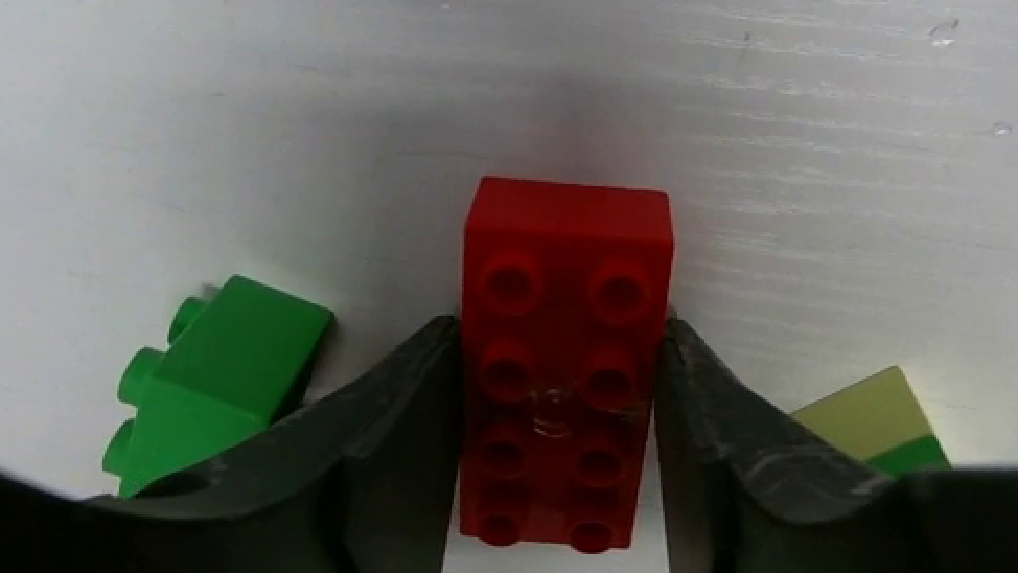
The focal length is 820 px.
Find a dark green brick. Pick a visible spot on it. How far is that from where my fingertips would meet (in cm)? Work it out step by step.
Where the fingertips would meet: at (558, 337), depth ≈ 14.9 cm
Dark green brick: at (218, 373), depth ≈ 12.7 cm
Forward = object depth - fingertip depth = 12.7 - 14.9 = -2.2 cm
Right of the fingertips ≈ -5.2 cm
Down from the fingertips ≈ 0.3 cm
Straight-line distance = √(forward² + right² + down²) = √((-2.2)² + (-5.2)² + 0.3²) = 5.7 cm
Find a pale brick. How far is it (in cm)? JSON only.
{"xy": [872, 415], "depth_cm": 14.5}
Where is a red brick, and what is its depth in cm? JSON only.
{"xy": [569, 258], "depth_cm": 12.4}
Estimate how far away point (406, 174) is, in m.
0.14
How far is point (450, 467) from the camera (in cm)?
12.7
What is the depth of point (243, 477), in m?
0.07
